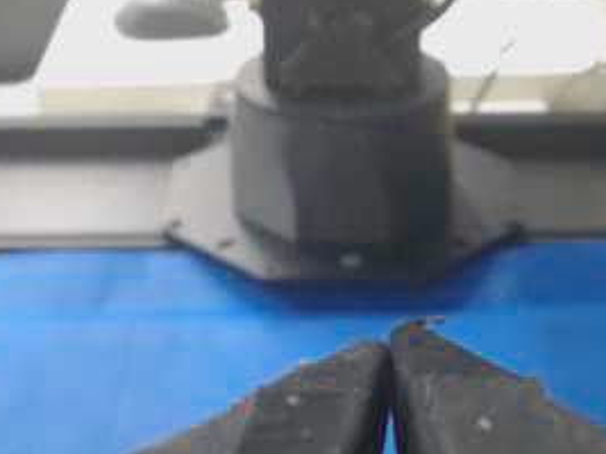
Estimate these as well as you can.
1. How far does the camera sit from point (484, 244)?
27 inches.
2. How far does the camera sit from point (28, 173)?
32 inches.
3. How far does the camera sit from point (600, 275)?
26 inches.
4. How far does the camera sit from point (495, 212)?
28 inches.
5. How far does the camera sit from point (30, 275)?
27 inches.
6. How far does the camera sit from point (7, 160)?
32 inches.
